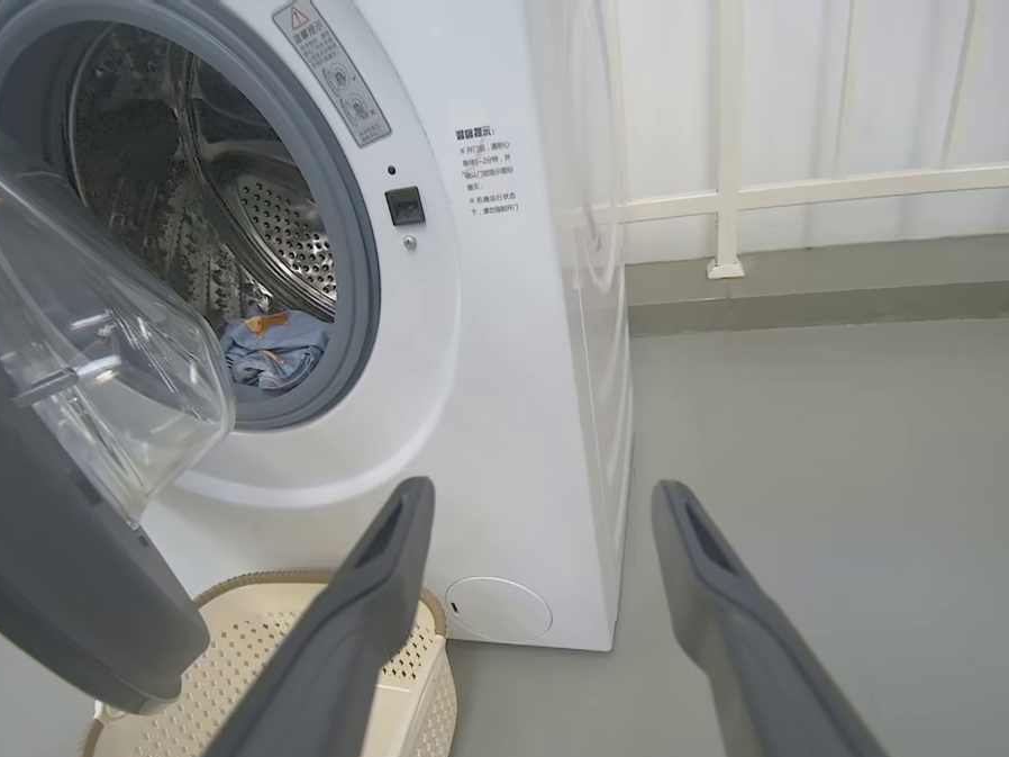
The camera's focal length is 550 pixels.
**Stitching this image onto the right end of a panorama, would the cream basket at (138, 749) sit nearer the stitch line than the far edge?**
yes

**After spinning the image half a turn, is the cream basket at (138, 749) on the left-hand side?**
no

